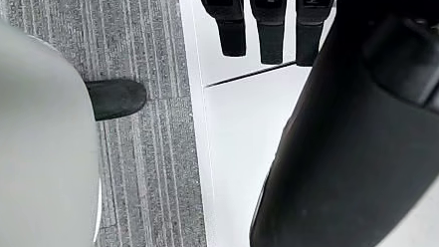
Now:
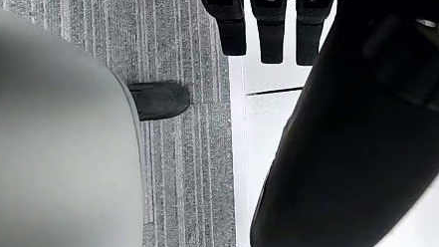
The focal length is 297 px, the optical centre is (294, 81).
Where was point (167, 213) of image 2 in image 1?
[131, 214]
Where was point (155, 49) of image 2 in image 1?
[105, 45]
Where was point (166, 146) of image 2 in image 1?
[124, 146]
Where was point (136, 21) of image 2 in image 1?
[82, 16]
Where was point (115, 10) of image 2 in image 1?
[58, 6]
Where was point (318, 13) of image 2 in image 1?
on the gripper
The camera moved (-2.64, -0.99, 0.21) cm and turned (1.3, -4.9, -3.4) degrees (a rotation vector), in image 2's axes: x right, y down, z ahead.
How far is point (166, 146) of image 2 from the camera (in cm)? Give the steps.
Match in image 1: (124, 146)
Lens distortion: small
Without the rotation = (124, 146) rotated by (-1.3, 4.9, 3.4) degrees = (152, 141)
Shift in x = 152 - 166 = -14 px
Pixels from centre = 152 - 294 = -142 px
Depth = (focal length * move right - pixels from centre * move ahead) / shift = (297 * (-2.64) - (-142) * 0.21) / (-14) = (-784.08 - (-29.82)) / (-14) = -754.26 / (-14) = 53.9 cm
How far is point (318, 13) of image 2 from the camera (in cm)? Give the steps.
Match in image 1: it moves with the camera, so can't triangulate
Depth ≈ 12.3 cm
